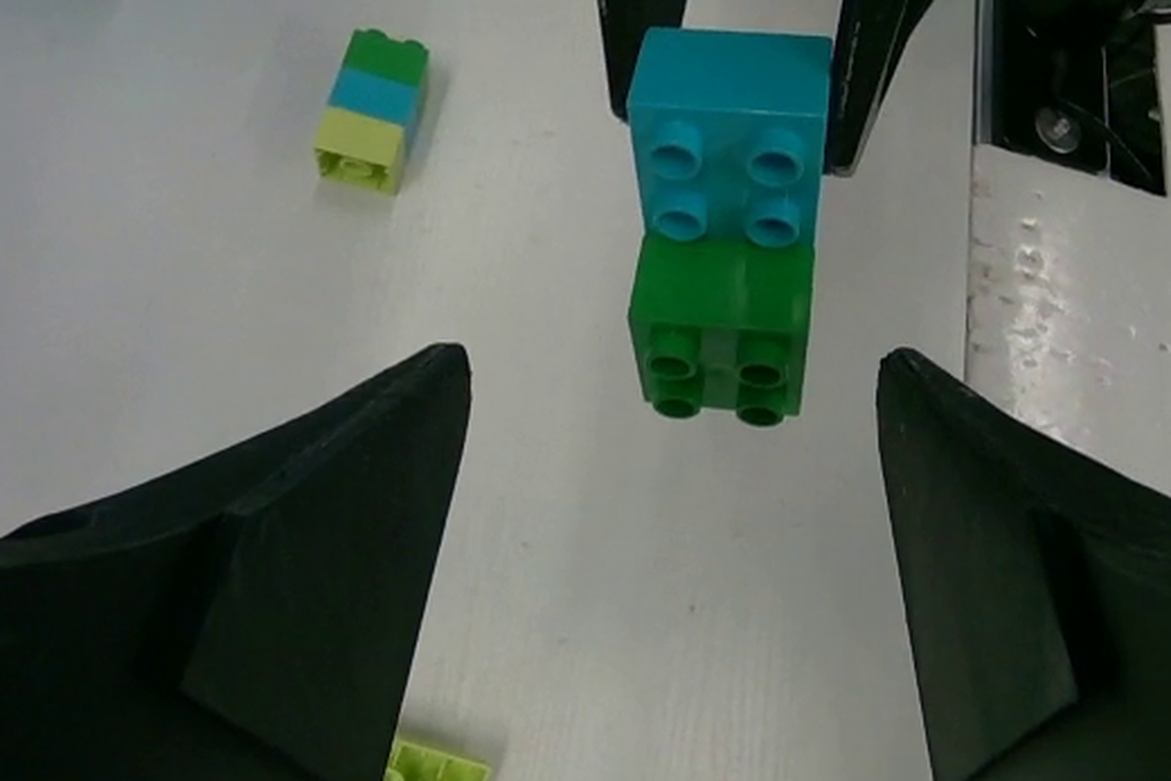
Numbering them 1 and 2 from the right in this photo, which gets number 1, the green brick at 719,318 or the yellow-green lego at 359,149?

the green brick

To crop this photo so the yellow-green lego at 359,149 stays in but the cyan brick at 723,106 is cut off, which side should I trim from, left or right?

right

